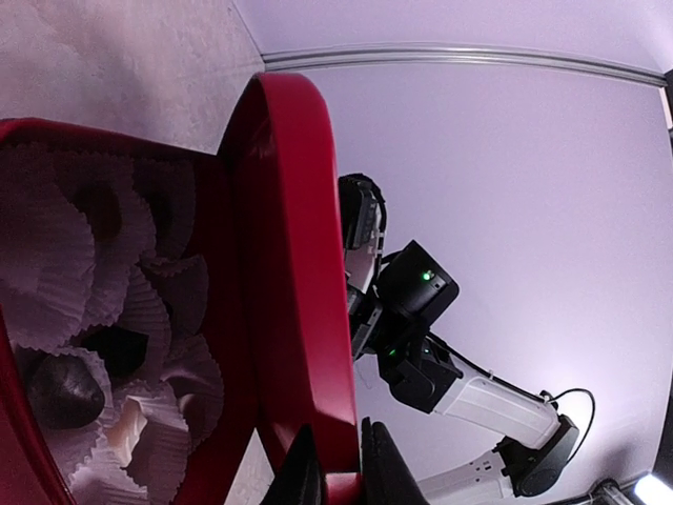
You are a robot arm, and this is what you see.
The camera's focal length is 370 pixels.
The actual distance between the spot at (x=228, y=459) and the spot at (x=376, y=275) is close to 18.4 cm.
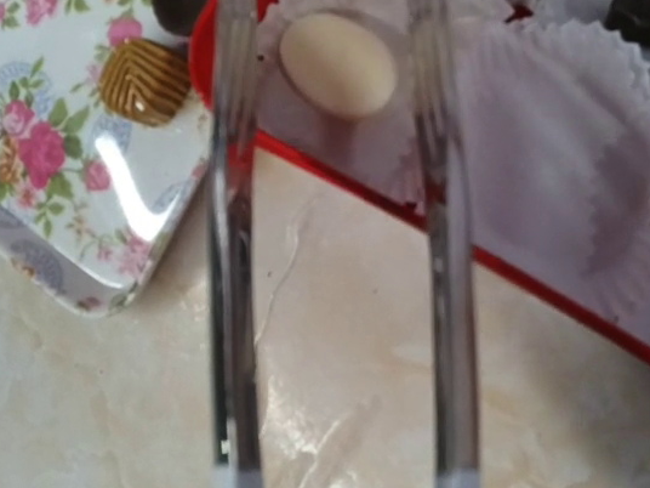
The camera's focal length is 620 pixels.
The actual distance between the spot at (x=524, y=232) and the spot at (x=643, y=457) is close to 7.7 cm.
